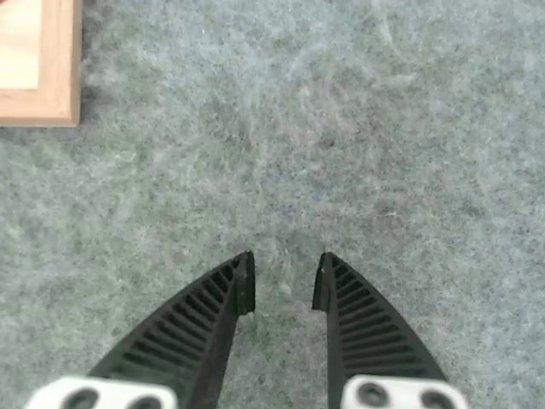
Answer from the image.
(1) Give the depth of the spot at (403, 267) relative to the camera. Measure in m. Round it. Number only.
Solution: 0.15
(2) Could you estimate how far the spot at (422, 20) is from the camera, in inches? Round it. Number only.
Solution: 6
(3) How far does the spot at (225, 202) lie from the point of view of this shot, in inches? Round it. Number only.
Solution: 6
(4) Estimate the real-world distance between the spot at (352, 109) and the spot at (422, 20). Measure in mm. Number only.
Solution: 52
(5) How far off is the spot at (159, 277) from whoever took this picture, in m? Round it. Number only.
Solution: 0.14
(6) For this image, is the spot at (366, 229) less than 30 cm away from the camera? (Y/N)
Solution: Y.
